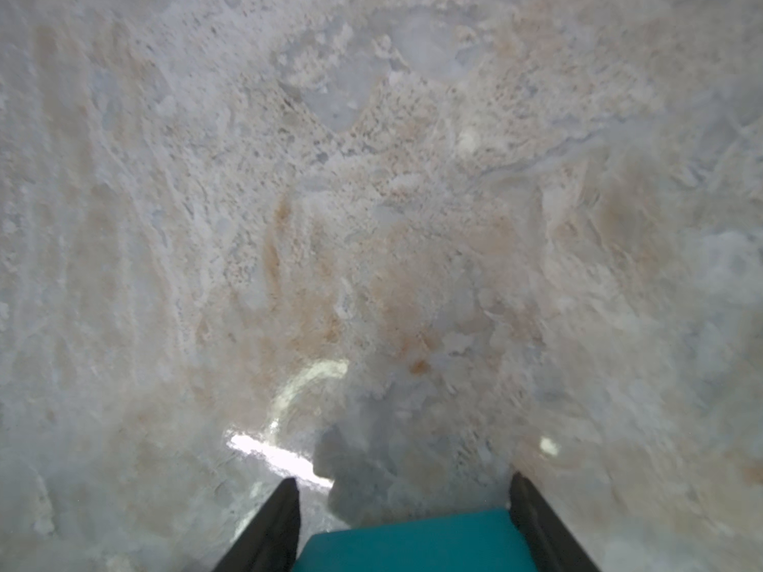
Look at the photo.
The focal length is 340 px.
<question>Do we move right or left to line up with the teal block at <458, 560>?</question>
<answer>Right.</answer>
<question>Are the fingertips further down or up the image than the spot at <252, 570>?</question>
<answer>Up.</answer>
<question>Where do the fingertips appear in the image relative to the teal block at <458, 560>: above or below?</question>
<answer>Above.</answer>
